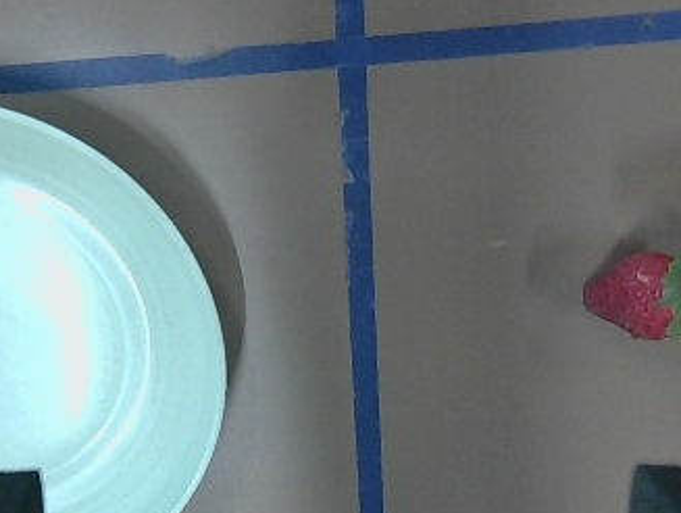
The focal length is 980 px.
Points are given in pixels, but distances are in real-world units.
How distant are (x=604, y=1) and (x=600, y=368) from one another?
136mm

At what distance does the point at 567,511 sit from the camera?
39.8 centimetres

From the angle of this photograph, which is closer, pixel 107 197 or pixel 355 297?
pixel 107 197

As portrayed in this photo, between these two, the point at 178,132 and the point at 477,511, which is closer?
the point at 178,132

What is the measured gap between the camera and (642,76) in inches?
13.50

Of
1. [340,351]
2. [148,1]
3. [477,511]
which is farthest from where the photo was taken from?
[477,511]

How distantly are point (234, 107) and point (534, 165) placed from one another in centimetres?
10.8

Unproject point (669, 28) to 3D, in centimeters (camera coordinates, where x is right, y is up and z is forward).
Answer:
(11.1, 7.7, 33.8)

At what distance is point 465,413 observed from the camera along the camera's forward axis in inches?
15.00

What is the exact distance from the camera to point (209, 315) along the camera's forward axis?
33.7 centimetres

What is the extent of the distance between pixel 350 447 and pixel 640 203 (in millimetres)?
141

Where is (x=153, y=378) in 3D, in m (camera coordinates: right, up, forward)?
(-0.070, -0.045, 0.358)

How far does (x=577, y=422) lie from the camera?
38.5 cm

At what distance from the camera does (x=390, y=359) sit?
372 millimetres

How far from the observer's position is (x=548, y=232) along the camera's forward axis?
1.179 ft

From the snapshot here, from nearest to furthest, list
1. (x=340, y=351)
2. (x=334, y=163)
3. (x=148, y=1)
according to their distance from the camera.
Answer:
(x=148, y=1), (x=334, y=163), (x=340, y=351)

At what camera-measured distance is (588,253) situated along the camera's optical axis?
0.363 m

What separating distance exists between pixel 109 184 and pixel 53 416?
0.099 metres

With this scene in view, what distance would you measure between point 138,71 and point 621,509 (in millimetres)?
255

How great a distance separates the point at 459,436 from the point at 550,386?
4.0cm

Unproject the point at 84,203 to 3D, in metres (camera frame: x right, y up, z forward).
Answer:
(-0.089, 0.019, 0.334)

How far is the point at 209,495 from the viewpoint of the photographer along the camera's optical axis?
0.386 meters
